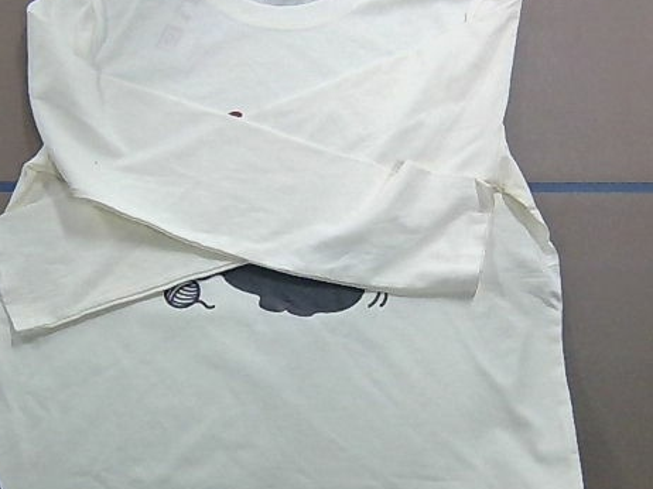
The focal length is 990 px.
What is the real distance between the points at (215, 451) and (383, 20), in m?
0.452
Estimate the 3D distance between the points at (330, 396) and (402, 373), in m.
0.067
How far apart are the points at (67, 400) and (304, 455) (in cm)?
20.3
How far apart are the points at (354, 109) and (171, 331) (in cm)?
27.1
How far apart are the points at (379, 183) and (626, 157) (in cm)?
23.4
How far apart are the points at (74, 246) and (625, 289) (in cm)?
48.5
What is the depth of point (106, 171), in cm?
88.5
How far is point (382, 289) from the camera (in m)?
0.856
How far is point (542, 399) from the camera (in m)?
0.811
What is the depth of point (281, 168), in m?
0.900
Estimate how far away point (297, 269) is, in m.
0.858
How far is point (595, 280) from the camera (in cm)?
86.5
